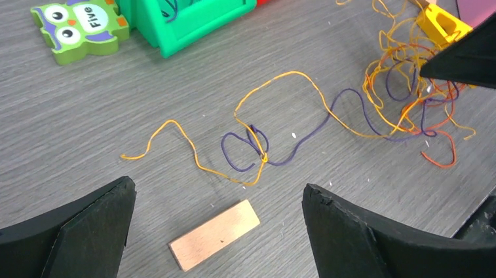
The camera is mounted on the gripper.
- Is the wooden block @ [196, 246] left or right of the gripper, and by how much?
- 1.9cm to the left
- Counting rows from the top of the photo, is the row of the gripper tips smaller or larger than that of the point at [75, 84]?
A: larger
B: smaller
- A
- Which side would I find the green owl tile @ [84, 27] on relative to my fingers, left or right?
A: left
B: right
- A
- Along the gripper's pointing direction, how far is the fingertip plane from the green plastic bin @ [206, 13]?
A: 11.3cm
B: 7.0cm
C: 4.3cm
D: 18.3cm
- D
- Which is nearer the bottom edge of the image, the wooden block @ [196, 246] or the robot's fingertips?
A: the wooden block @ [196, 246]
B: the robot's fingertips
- A
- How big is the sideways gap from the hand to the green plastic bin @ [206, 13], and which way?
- 1.3cm to the left
